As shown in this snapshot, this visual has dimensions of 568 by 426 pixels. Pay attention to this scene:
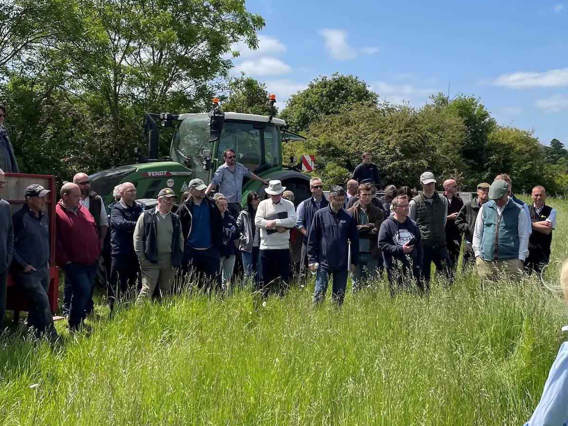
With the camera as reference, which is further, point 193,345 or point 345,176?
point 345,176

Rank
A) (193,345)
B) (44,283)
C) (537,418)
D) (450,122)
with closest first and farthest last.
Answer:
(537,418) → (193,345) → (44,283) → (450,122)

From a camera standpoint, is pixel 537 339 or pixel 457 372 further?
pixel 537 339

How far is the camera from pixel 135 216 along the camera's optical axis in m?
7.29

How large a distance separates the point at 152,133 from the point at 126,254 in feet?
10.9

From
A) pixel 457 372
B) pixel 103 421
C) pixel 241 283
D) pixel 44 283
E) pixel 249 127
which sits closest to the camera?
pixel 103 421

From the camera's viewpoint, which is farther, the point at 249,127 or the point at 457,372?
the point at 249,127

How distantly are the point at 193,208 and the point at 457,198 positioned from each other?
395 cm

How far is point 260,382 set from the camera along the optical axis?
13.6 ft

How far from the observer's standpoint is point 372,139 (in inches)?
766

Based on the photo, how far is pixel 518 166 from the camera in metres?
32.0

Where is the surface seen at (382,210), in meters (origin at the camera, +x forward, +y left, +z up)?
(8.24, -1.41, 0.04)

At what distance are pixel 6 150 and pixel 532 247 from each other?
258 inches

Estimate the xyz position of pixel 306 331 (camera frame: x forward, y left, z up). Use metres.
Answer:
(5.13, -0.20, -1.04)

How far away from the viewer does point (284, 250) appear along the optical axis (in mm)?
7611

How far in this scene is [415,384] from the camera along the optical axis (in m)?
3.94

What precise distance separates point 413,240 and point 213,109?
13.3 feet

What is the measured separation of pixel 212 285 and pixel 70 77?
11.6 metres

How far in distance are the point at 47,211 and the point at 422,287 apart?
14.9 feet

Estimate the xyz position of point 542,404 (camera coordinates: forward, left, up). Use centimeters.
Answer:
(226, -99, -73)

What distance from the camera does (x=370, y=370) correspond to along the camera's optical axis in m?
4.32

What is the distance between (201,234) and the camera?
766 centimetres

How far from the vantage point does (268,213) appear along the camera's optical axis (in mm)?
7532
